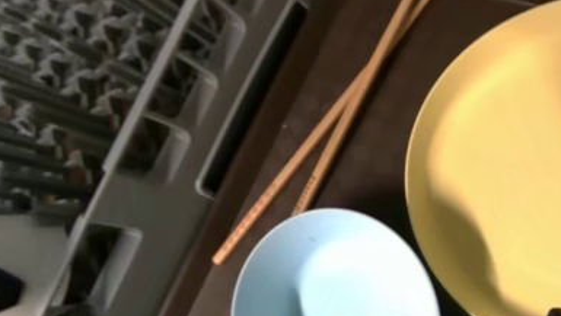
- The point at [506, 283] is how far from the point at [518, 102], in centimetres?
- 9.8 centimetres.
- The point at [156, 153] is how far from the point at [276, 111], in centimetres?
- 8.7 centimetres.
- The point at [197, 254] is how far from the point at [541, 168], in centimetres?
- 22.9 centimetres.
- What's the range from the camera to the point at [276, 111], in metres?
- 0.335 metres.
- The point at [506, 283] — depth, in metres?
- 0.237 metres.
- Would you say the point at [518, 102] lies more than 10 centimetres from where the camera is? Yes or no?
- Yes.
